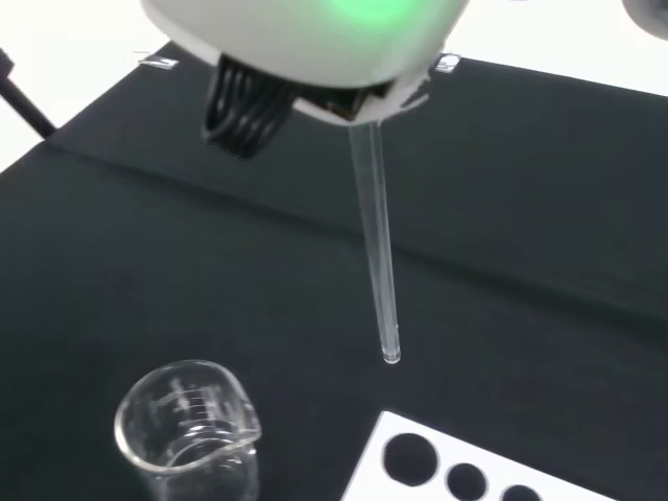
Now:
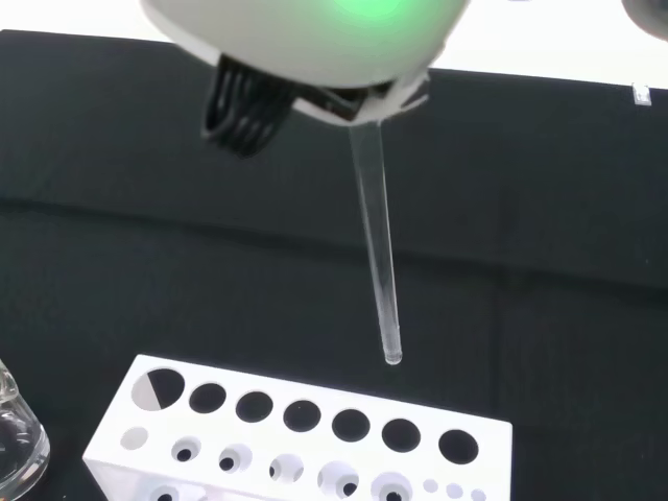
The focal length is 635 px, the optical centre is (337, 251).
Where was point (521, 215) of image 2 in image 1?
out of view
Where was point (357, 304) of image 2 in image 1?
[598, 373]
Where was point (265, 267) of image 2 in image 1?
[487, 310]
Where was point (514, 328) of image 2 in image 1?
out of view
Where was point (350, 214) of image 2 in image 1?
[583, 261]
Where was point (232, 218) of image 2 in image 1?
[447, 246]
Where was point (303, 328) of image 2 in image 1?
[534, 391]
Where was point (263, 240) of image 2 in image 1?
[483, 277]
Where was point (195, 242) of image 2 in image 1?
[408, 268]
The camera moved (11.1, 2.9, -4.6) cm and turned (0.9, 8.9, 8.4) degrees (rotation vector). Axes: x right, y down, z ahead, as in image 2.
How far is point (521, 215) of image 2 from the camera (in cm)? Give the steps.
Match in image 1: out of view, so can't triangulate
Depth: about 61.7 cm
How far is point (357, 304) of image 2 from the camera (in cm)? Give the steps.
Match in image 1: (598, 373)
Lens distortion: small
With the camera's turn undone = (598, 373) rotated by (-0.9, -8.9, -8.4) degrees = (504, 346)
Disparity in x = 504 - 357 = 147 px
Pixels from centre = 504 - 337 = 167 px
Depth = (focal length * move right - pixels from centre * move ahead) / disparity = (635 * 11.1 - 167 * (-4.6)) / 147 = (7048.5 - (-768.2)) / 147 = 7816.7 / 147 = 53.2 cm
